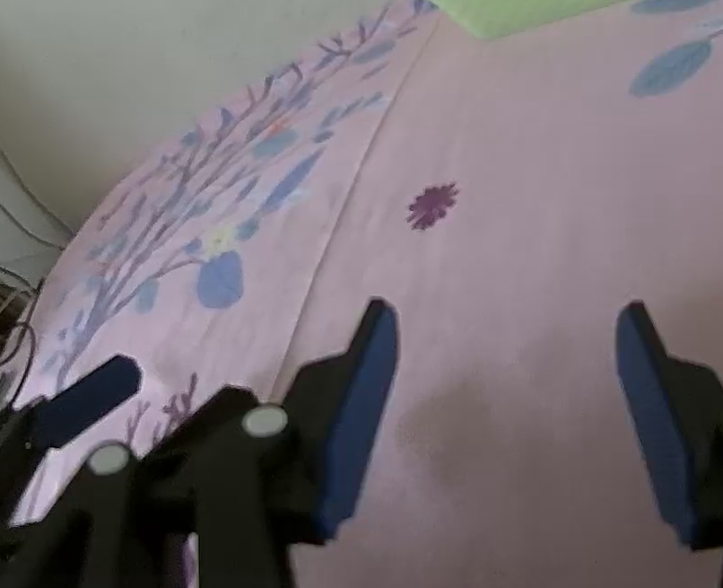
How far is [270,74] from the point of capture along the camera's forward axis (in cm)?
55.7

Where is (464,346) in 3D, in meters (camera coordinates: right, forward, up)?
(0.032, 0.172, -0.017)

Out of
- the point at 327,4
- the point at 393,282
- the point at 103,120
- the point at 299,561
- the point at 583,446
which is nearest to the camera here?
the point at 583,446

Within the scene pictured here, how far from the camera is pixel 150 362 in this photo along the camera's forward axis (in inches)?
12.49

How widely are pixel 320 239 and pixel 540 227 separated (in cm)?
12.3

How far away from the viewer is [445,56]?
13.13 inches

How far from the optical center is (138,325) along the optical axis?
1.191ft

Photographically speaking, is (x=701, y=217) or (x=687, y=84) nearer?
(x=701, y=217)

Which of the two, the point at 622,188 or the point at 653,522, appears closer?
the point at 653,522

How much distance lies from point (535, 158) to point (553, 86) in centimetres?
5.1

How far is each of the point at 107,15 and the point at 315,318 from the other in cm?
52.2

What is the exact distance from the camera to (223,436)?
0.09 meters

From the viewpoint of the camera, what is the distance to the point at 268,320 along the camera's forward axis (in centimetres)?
25.7

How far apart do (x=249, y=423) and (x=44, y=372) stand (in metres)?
0.47

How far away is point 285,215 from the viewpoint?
316mm

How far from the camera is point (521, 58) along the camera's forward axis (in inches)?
10.44

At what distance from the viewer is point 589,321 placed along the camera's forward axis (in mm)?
145

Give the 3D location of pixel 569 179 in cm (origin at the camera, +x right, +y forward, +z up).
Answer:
(7.4, 18.4, 4.0)

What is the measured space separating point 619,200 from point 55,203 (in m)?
0.92

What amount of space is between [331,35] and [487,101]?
0.31 m

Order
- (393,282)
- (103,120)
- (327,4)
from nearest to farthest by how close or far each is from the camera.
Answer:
1. (393,282)
2. (327,4)
3. (103,120)

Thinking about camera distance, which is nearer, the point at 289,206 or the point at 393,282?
the point at 393,282

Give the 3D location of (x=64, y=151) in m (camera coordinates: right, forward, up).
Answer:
(-0.463, 0.733, 0.183)
